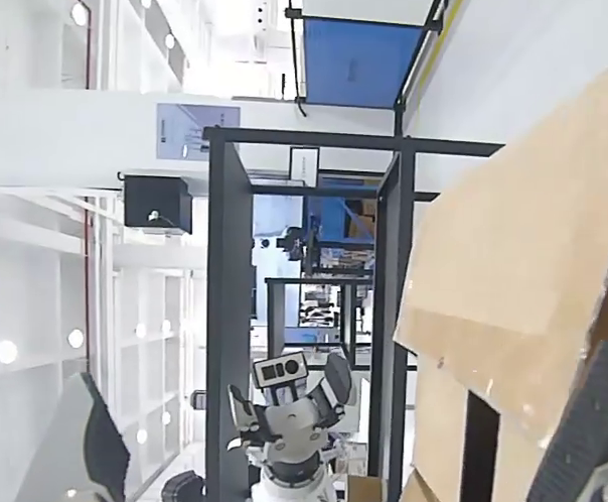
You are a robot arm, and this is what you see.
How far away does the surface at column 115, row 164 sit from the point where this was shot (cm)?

363.2

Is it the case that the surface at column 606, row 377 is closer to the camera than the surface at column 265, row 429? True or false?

true

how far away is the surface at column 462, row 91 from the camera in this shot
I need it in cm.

253.7

